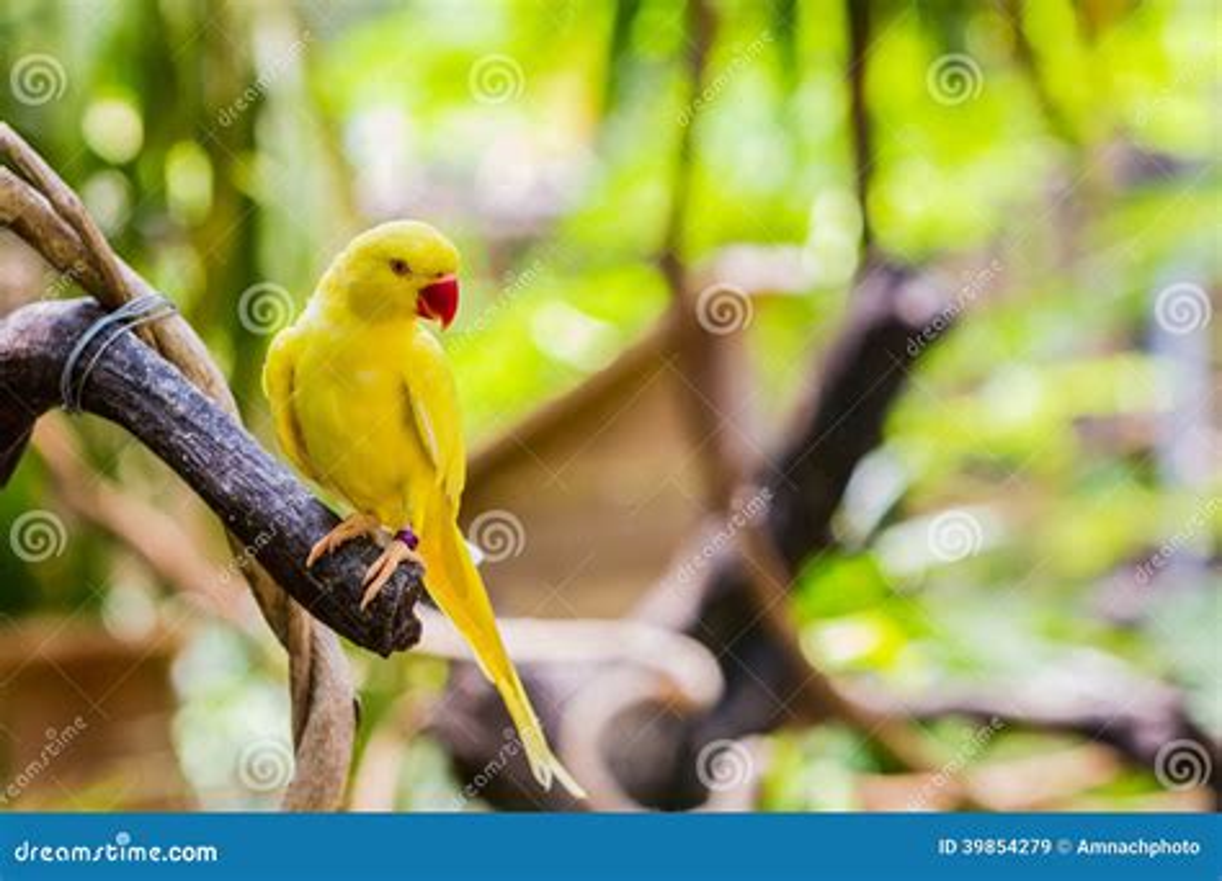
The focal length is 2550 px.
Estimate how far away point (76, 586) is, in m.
1.90
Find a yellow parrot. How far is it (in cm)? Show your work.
Location: (393, 434)
Edge pixels: (336, 258), (542, 784)
Apparent size = sqrt((542 - 336)^2 + (784 - 258)^2) = 565 px
Real size: about 31.0 cm
Depth = focal length * real size / apparent size = 2550 * 31.0 / 565 = 139.9 cm
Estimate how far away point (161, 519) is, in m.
1.88
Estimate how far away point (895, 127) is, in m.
1.81
